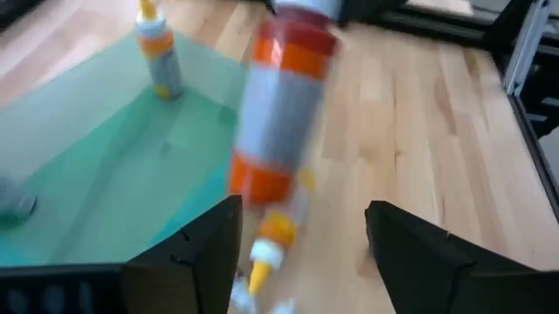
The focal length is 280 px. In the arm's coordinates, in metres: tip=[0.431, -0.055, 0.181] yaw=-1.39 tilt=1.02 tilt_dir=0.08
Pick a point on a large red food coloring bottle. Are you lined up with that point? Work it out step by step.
Large red food coloring bottle: pixel (293, 44)
Where the gripper would land if it went straight down: (264, 302)
Error right in the image ≈ -0.012 m (measured parallel to the ground, though from here the point appears right of the landing spot)
Error up in the image ≈ 0.046 m
Image right, in the arm's axes = (cos(yaw), sin(yaw)) = (cos(-1.39), sin(-1.39)) = (0.180, -0.984)
Image up, in the arm's axes = (-sin(yaw), cos(yaw)) = (0.984, 0.180)
Move = error right × image right + error up × image up = -0.012 × (0.180, -0.984) + 0.046 × (0.984, 0.180) = (0.043, 0.020) m
New position = tip + move = (0.431, -0.055) + (0.043, 0.020) = (0.474, -0.035) m
Length of the move = √(0.043² + 0.020²) = 0.047 m
Lined up (within 0.02 m)? 0.047 ≥ 0.02, so no
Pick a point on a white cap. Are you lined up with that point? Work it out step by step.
White cap: pixel (266, 252)
Where the gripper would land if it went straight down: (264, 302)
Error right in the image ≈ -0.002 m
Error up in the image ≈ 0.031 m
Image right, in the arm's axes = (cos(yaw), sin(yaw)) = (cos(-1.39), sin(-1.39)) = (0.180, -0.984)
Image up, in the arm's axes = (-sin(yaw), cos(yaw)) = (0.984, 0.180)
Move = error right × image right + error up × image up = -0.002 × (0.180, -0.984) + 0.031 × (0.984, 0.180) = (0.030, 0.008) m
New position = tip + move = (0.431, -0.055) + (0.030, 0.008) = (0.461, -0.047) m
Length of the move = √(0.030² + 0.008²) = 0.031 m
Lined up (within 0.02 m)? 0.031 ≥ 0.02, so no
